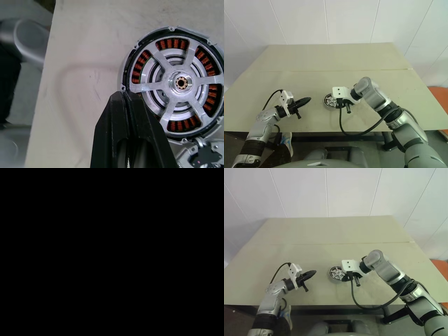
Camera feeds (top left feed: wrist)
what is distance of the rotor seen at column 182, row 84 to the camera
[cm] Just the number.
11.2
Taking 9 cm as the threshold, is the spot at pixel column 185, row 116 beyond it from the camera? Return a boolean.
True
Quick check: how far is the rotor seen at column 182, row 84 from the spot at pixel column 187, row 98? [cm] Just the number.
1.2
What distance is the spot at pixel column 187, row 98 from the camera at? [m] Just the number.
0.112
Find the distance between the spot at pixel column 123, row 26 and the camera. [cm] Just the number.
17.1
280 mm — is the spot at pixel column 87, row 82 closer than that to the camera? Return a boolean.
True
